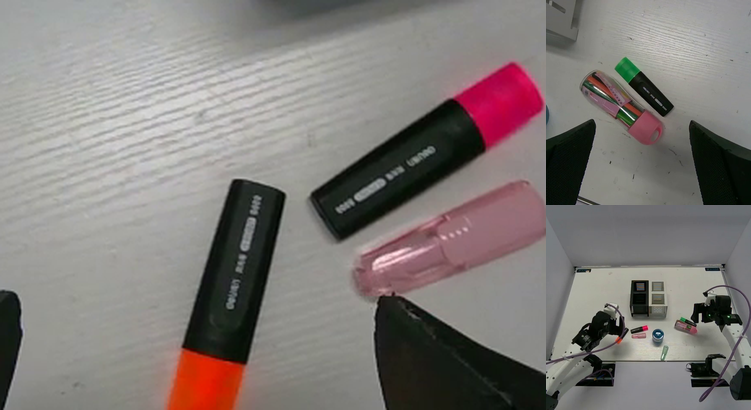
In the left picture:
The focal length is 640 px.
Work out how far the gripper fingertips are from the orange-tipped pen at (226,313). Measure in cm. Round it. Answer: 11 cm.
